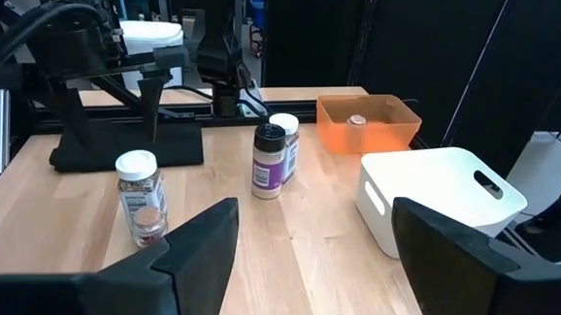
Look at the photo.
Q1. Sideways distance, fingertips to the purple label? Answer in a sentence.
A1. The left/right gap between the gripper fingers and the purple label measures 3.9 cm to the left.

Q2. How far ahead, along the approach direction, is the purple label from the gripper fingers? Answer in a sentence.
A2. Ignoring sideways offset, the purple label is ahead of the fingertips along the approach axis by 32.8 cm.

